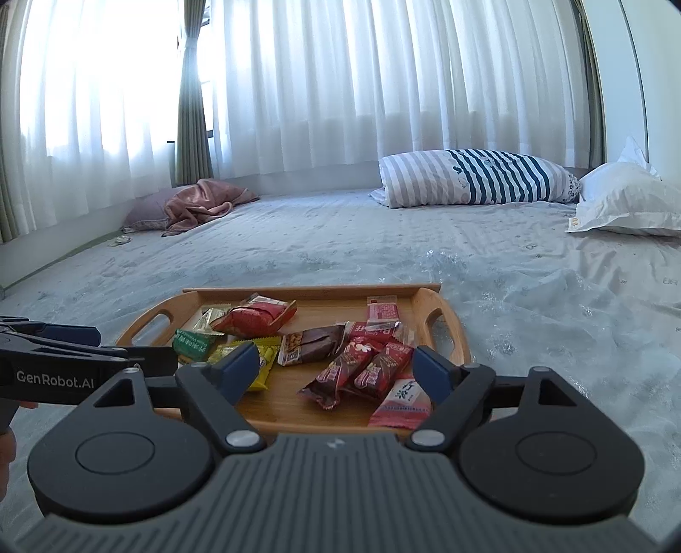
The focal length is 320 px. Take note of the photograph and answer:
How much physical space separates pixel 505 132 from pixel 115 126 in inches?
74.26

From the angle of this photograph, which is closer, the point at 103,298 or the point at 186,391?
the point at 186,391

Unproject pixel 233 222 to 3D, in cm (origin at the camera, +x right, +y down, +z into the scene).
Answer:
(-38.4, -18.1, 110.8)

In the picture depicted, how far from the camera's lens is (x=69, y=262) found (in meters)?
0.816

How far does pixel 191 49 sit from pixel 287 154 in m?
0.900

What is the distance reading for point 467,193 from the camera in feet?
3.547

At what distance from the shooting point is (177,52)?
4.374 feet

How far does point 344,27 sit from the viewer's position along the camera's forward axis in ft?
4.312

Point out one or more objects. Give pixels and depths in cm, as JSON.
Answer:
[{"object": "red packet", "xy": [251, 318], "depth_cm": 32.5}, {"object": "wooden tray", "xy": [446, 314], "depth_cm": 30.5}, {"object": "brown bar", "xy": [315, 345], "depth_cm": 30.0}, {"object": "green packet", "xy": [192, 340], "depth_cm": 30.8}]

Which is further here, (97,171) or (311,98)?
(311,98)

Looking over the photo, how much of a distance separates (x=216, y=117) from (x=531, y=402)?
192.0cm

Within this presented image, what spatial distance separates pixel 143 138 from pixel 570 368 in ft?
5.575

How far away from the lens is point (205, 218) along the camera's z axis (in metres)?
1.129

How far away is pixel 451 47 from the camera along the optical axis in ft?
4.103

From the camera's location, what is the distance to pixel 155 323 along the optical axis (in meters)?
0.371

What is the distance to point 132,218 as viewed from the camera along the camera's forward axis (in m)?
1.211

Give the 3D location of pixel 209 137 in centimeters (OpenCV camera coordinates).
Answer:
(-74.9, -78.4, 162.6)

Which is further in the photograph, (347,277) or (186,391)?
(347,277)
